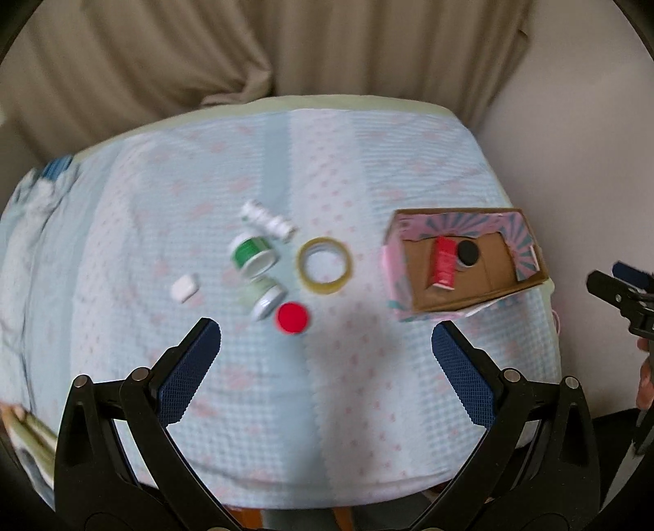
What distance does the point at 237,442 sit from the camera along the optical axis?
1.015 ft

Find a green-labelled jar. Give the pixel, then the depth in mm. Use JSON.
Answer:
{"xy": [251, 255], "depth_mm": 406}

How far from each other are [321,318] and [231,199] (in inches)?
12.69

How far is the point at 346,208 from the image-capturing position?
51.9 cm

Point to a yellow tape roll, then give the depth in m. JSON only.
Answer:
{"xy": [325, 265], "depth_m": 0.466}

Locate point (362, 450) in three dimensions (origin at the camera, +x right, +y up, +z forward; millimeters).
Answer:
(59, -322, 314)

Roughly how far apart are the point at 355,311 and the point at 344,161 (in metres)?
0.352

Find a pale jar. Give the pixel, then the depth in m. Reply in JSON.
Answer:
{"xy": [264, 300], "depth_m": 0.392}

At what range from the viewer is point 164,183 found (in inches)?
21.10

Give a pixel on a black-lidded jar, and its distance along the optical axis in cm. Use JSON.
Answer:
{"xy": [467, 253], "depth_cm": 43.0}

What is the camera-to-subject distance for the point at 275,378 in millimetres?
371

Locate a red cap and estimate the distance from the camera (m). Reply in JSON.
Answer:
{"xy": [292, 317], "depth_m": 0.389}

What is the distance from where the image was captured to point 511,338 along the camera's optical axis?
39.0 centimetres

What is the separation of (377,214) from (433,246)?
0.134 metres

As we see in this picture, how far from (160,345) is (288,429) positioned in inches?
10.85

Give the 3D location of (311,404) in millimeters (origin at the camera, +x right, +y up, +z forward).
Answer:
(-23, -244, 354)

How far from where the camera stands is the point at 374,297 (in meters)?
0.443

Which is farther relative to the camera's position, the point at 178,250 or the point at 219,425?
the point at 178,250

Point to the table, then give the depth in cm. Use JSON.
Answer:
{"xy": [367, 388], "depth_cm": 36.8}

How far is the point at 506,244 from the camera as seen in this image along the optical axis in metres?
0.476

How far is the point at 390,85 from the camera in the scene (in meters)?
0.751

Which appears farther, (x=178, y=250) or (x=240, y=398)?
(x=178, y=250)

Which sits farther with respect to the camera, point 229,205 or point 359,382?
point 229,205
